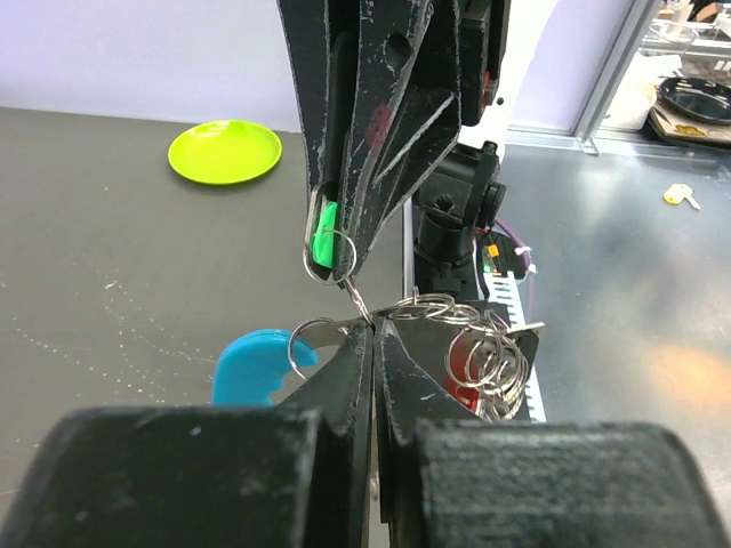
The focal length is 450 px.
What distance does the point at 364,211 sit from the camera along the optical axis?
6.06 inches

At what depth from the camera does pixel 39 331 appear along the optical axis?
1.404 feet

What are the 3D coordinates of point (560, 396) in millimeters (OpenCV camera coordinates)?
(179, 116, 421)

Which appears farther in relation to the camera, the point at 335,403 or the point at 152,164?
the point at 152,164

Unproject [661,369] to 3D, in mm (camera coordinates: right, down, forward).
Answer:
(295, 96, 448)

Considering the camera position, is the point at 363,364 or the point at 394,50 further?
the point at 394,50

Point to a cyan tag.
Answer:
[254, 365]

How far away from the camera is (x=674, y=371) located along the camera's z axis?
0.447 metres

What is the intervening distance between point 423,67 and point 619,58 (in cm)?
64.5

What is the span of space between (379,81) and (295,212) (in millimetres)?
451

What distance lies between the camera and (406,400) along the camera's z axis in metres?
0.082

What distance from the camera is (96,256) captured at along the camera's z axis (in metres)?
0.495

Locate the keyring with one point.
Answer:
[356,299]

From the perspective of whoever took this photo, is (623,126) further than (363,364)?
Yes

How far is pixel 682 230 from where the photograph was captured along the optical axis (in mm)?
597

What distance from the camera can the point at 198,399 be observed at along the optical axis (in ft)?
1.295

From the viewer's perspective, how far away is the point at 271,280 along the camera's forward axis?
19.31 inches

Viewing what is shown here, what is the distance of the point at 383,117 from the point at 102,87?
0.772 metres

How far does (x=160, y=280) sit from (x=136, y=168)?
0.712 feet
